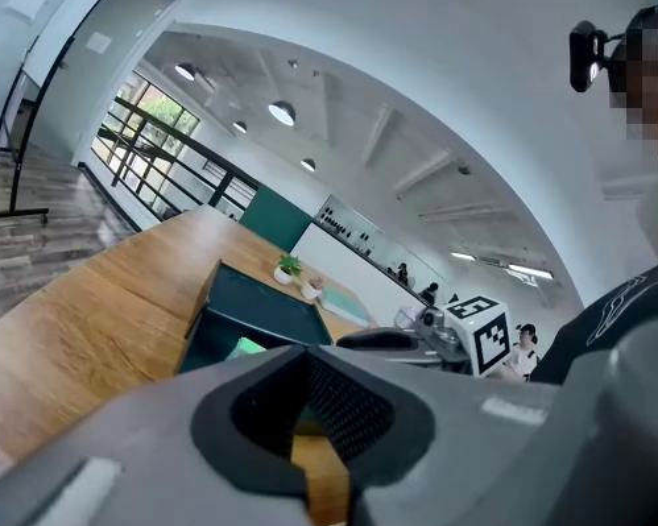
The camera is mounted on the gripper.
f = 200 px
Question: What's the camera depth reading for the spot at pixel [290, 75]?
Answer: 2.9 m

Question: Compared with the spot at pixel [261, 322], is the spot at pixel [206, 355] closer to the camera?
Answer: yes

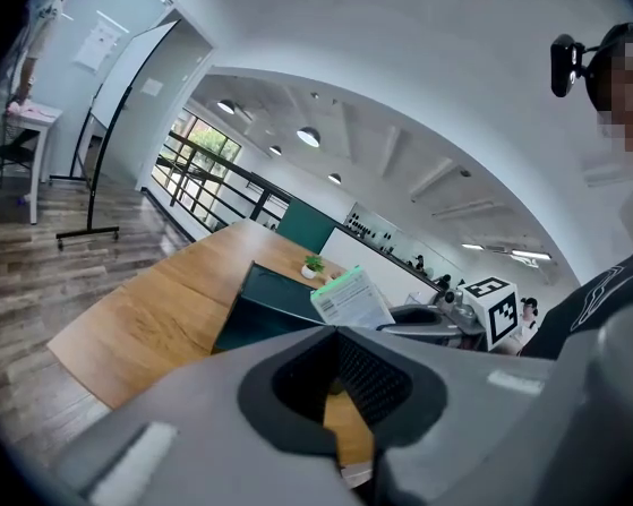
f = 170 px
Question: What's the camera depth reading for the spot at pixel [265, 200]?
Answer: 1.6 m

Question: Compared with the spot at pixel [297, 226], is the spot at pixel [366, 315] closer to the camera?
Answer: yes

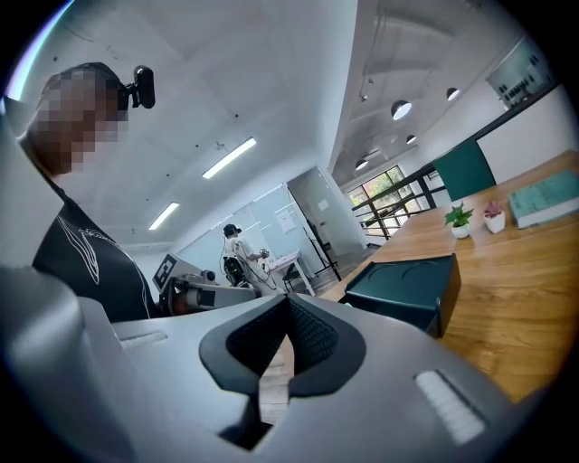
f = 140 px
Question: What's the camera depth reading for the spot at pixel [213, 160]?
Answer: 2.8 m

